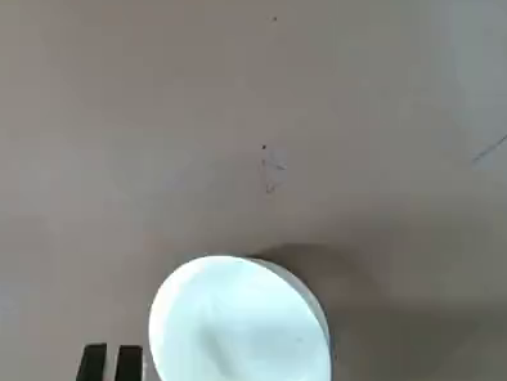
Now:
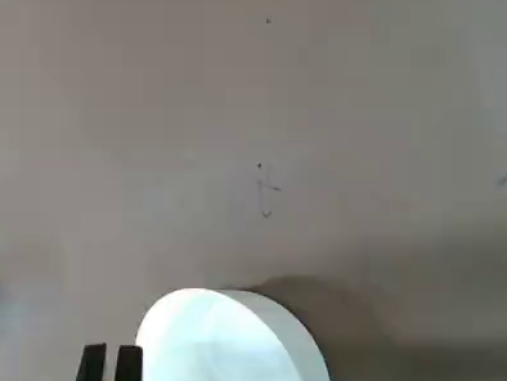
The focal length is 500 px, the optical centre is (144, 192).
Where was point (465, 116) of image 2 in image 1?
[449, 107]
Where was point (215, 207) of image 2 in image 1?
[218, 185]
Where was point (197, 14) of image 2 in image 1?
[204, 7]
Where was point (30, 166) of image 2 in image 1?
[11, 147]
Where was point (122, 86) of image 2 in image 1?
[122, 71]
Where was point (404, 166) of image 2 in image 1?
[397, 148]
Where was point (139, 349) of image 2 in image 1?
on the gripper
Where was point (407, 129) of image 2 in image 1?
[400, 117]
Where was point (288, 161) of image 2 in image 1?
[292, 143]
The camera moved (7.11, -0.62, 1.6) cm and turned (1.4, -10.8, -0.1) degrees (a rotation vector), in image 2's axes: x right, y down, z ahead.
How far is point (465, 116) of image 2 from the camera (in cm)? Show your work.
Same point in image 1: (449, 107)
Lens distortion: small
Without the rotation = (449, 107) rotated by (-1.4, 10.8, 0.1) degrees = (595, 108)
Disparity in x = 595 - 465 = 130 px
Pixels from centre = 595 - 144 = 451 px
Depth = (focal length * move right - pixels from centre * move ahead) / disparity = (500 * 7.11 - 451 * 1.6) / 130 = (3555 - 721.6) / 130 = 2833.4 / 130 = 21.8 cm
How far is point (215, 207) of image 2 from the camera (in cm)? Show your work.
Same point in image 1: (218, 185)
Lens distortion: small
Without the rotation = (218, 185) rotated by (-1.4, 10.8, 0.1) degrees = (318, 197)
Disparity in x = 318 - 215 = 103 px
Pixels from centre = 318 - 144 = 174 px
Depth = (focal length * move right - pixels from centre * move ahead) / disparity = (500 * 7.11 - 174 * 1.6) / 103 = (3555 - 278.4) / 103 = 3276.6 / 103 = 31.8 cm
